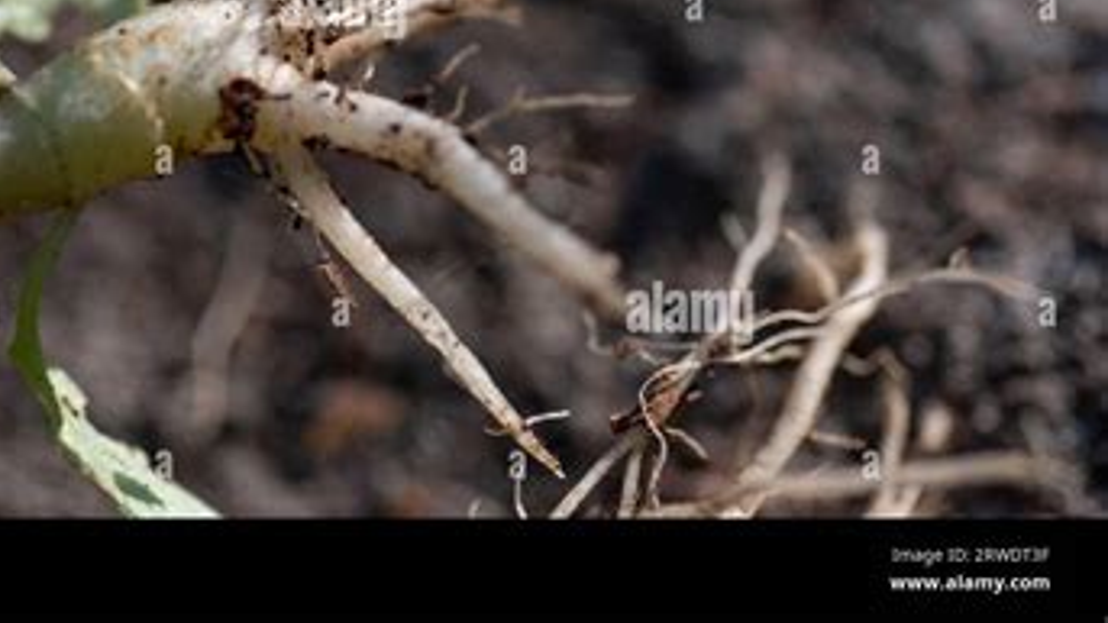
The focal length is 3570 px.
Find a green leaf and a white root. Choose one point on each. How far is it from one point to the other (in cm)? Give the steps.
Green leaf: pixel (72, 408), depth ≈ 22.7 cm
White root: pixel (444, 175), depth ≈ 22.6 cm
Difference in the image plane ≈ 2.8 cm
Depth difference = 22.7 - 22.6 = 0.1 cm
Straight-line distance = sqrt(difference in the image plane^2 + depth difference^2) = sqrt(2.8^2 + 0.1^2) = 2.8 cm
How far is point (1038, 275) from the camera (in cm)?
26.9
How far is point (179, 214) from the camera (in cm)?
30.2
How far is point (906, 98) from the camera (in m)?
0.292
